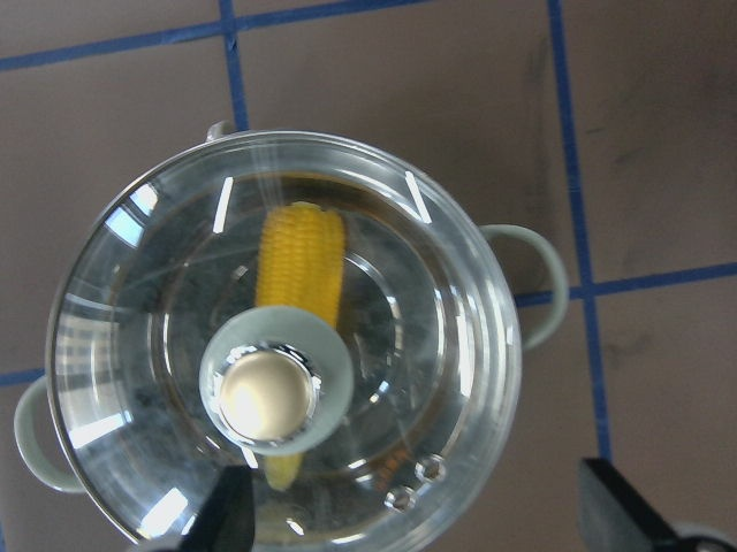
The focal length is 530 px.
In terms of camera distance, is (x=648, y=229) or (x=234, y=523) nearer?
(x=234, y=523)

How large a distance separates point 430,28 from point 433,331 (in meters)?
0.224

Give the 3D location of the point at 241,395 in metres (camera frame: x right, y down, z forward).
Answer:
(-0.052, 0.048, 0.207)

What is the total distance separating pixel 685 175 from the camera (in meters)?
0.390

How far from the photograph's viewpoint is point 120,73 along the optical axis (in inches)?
15.39

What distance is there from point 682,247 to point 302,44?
0.317 meters

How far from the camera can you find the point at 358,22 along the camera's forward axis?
388 mm

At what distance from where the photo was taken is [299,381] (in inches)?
8.06

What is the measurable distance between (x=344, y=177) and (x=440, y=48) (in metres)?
0.171

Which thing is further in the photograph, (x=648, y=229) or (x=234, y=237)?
(x=648, y=229)

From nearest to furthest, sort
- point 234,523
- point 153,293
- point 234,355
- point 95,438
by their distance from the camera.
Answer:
point 234,523
point 234,355
point 95,438
point 153,293

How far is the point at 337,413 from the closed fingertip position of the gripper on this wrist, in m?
0.069

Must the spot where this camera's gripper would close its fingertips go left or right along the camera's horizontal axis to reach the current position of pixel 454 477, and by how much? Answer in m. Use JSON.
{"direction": "right", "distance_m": 0.032}

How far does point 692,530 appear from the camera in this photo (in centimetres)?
39.4

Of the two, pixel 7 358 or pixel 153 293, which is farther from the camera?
pixel 7 358

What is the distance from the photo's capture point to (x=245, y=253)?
31.9cm

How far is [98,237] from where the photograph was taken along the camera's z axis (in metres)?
0.264

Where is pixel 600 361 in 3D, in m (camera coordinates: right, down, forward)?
(0.168, 0.067, 0.397)

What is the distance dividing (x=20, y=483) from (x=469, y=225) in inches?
15.62

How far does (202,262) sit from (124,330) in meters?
0.055

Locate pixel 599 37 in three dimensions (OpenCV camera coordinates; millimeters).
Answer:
(163, -171, 386)

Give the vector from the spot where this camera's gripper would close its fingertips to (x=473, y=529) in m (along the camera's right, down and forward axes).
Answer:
(0.064, 0.136, 0.244)

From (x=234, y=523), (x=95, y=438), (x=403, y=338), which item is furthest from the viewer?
(x=403, y=338)

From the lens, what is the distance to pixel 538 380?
398 mm

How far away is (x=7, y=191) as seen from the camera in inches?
15.58

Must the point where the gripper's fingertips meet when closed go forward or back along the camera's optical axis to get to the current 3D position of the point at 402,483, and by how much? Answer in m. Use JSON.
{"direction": "forward", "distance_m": 0.142}

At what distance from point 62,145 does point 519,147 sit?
0.338 meters
